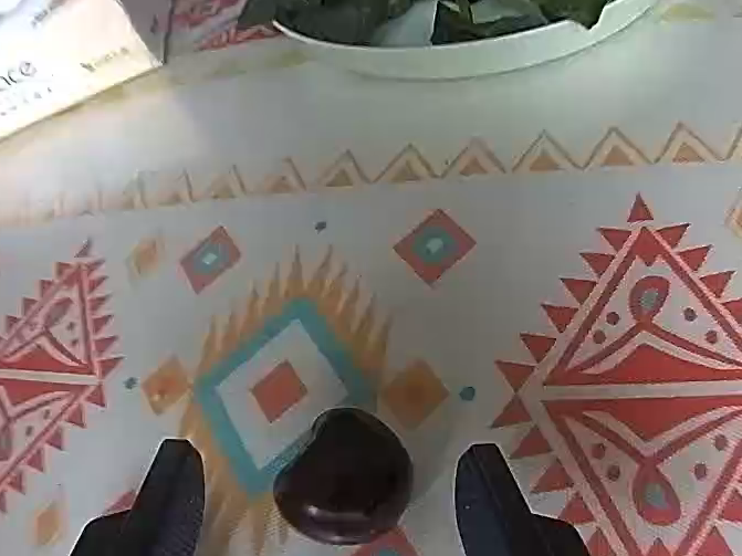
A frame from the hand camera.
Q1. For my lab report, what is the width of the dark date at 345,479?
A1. 1.0 inches

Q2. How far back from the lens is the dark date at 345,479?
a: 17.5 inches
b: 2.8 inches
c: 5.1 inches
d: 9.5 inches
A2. c

